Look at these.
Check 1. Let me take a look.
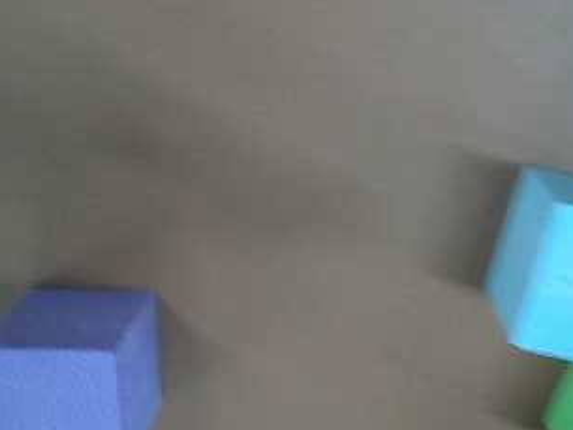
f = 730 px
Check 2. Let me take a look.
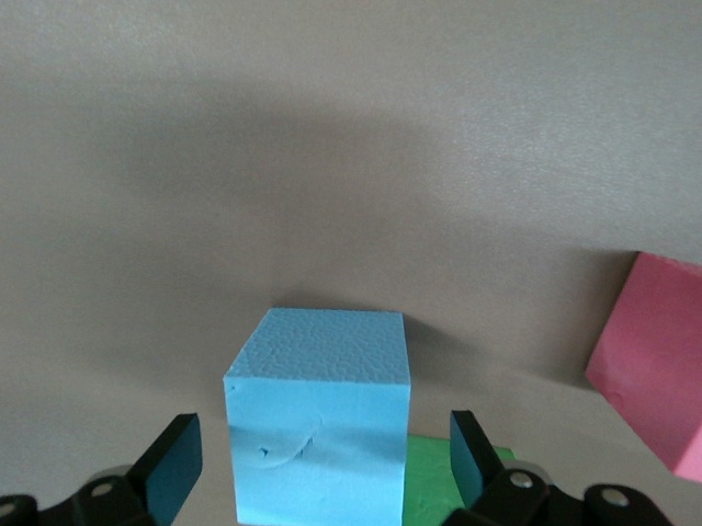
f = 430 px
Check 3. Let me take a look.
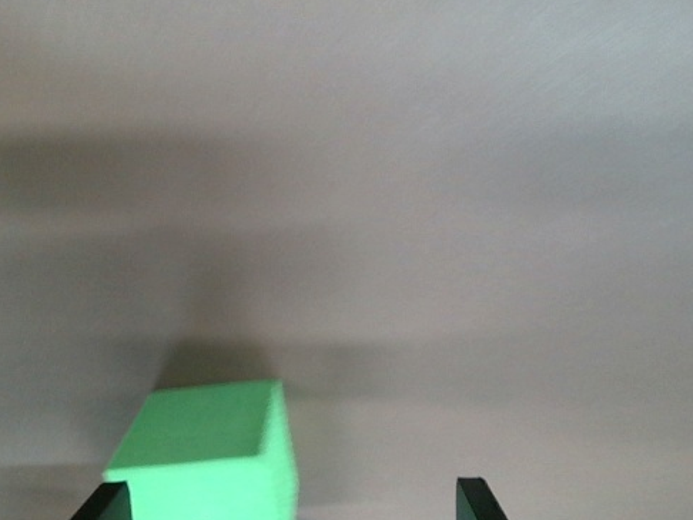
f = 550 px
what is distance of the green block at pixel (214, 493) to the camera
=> ~202 mm
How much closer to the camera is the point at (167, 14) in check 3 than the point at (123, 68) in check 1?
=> 104 mm
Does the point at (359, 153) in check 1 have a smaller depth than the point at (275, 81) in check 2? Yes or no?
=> No
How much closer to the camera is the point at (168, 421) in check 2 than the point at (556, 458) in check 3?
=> 66 mm
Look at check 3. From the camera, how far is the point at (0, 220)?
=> ~234 mm
